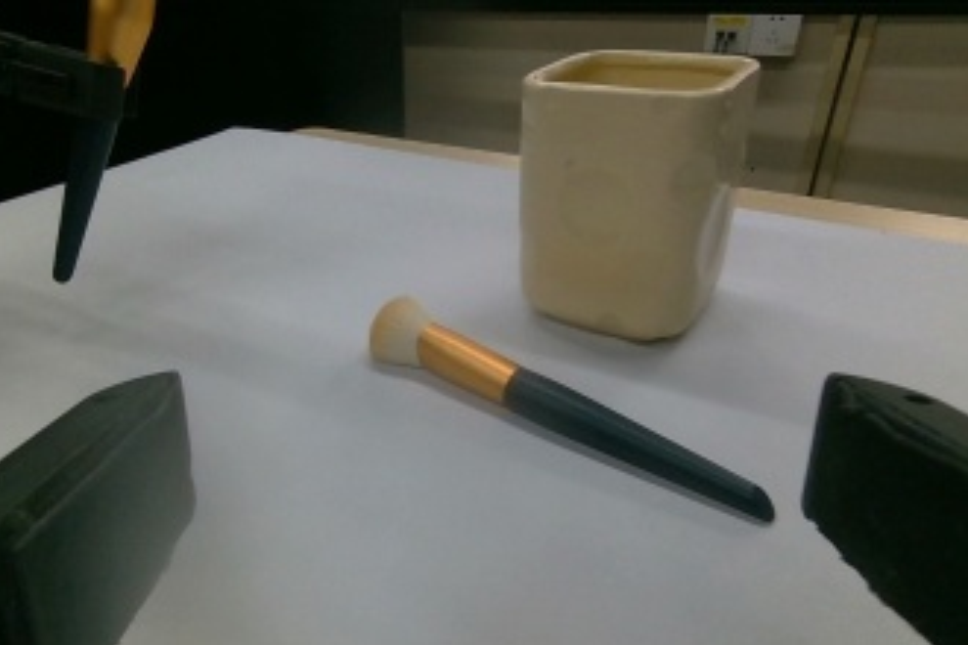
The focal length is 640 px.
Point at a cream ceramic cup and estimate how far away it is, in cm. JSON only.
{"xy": [635, 115], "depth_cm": 23.1}
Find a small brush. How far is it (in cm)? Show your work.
Location: (415, 344)
Edge pixels: (374, 320), (725, 469)
Apparent size = sqrt((725 - 374)**2 + (469 - 320)**2) = 381 px
Physical size ~ 14.9 cm
Depth = focal length * physical size / apparent size = 640 * 14.9 / 381 = 25.0 cm
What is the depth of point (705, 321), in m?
0.298
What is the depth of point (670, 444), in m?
0.216
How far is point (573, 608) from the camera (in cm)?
17.8
